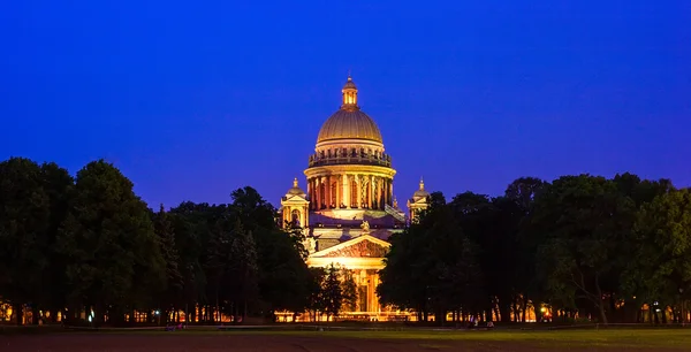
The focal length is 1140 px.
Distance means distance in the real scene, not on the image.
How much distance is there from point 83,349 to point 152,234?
34.2 meters

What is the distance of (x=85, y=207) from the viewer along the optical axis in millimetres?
76000

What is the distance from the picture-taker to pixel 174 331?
70.7m

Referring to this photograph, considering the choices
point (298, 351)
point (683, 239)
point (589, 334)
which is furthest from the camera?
point (683, 239)

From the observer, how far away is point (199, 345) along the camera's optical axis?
48.1 metres

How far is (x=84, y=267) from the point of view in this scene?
73.4 m

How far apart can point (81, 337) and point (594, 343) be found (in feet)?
83.1

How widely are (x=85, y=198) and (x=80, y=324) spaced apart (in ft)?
28.0

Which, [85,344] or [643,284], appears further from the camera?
[643,284]

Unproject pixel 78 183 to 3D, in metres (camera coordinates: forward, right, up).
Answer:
(78.12, -18.30, -0.51)

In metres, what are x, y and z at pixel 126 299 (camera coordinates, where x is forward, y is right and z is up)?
(76.25, -14.69, -8.29)

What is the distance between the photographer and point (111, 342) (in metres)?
51.2

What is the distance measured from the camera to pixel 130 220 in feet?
252

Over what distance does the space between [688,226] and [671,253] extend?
2.48 meters

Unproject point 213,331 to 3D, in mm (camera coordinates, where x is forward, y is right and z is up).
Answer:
(71875, -8325, -9852)

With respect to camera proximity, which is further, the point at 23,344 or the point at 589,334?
the point at 589,334

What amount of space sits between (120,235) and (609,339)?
36.3 m

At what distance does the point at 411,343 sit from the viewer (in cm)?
5166

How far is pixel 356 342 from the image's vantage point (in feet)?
174

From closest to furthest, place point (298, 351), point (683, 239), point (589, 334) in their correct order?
point (298, 351), point (589, 334), point (683, 239)

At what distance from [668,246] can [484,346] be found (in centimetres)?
3423

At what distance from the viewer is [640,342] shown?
50094 millimetres

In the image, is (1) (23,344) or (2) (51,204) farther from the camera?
(2) (51,204)
